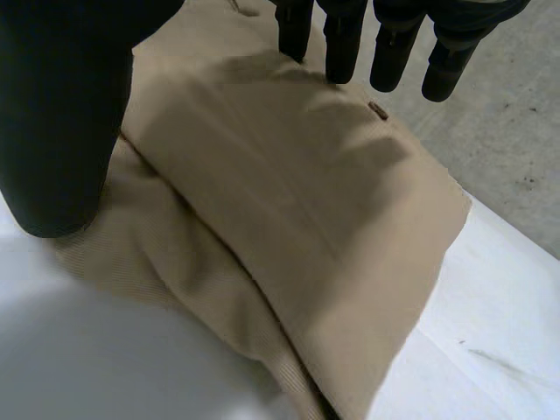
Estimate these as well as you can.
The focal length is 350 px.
Is point (480, 395) located more distant from the camera compared to point (523, 43)?
(A) No
(B) Yes
A
I want to know how far point (455, 322) is from the camera.
(A) 208 mm
(B) 97 mm
(C) 443 mm
A
Measure how far point (545, 397) and point (517, 264) are from each other.
(A) 240 mm
(B) 39 mm
(C) 131 mm
(D) 72 mm
A
Depth check: which is nearer the camera, point (477, 331) or point (376, 23)?
(A) point (477, 331)
(B) point (376, 23)
A
